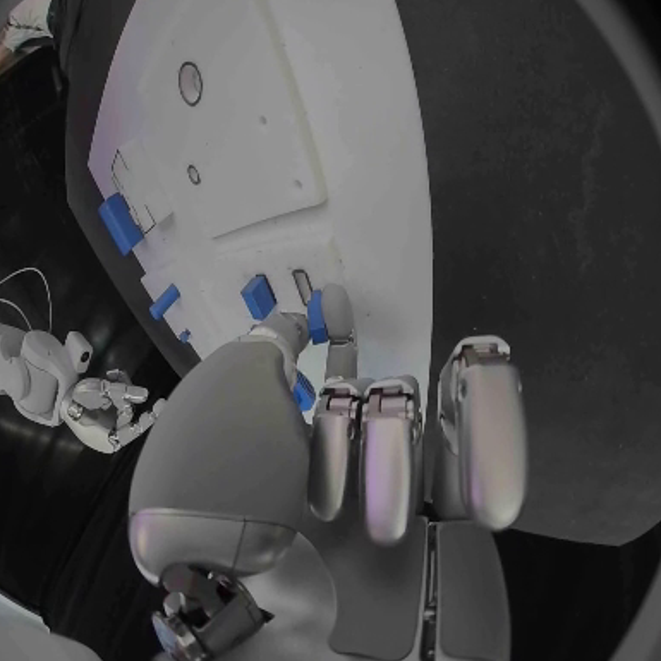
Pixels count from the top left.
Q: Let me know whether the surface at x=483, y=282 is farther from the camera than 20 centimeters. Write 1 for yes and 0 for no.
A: 0
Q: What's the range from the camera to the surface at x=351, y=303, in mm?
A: About 146 millimeters.
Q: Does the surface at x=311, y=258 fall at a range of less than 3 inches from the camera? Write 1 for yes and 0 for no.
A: 0
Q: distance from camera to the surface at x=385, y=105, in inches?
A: Close to 3.1 inches.
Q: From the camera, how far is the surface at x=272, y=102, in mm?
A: The surface at x=272, y=102 sits about 87 millimeters away.
